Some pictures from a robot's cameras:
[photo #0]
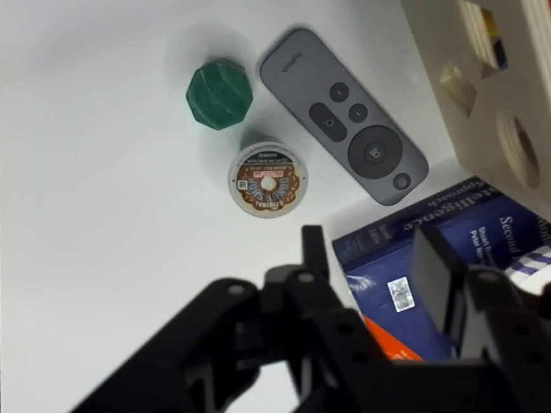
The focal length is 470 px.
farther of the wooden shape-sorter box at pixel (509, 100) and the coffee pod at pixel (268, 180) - The coffee pod
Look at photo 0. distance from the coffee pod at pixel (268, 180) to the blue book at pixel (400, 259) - 10.7 centimetres
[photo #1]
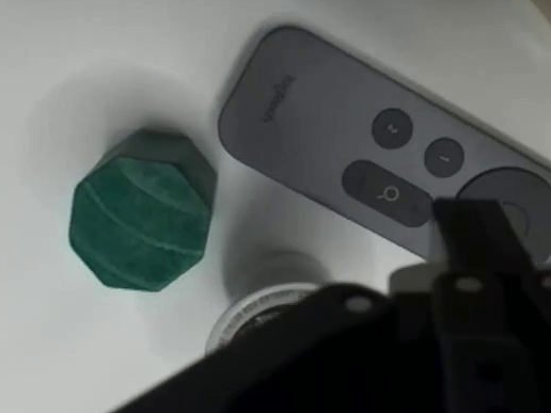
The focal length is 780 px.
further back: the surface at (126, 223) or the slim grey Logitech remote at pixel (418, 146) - The slim grey Logitech remote at pixel (418, 146)
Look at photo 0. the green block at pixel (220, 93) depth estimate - 27.8 centimetres
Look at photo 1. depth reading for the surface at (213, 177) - 25.1 centimetres
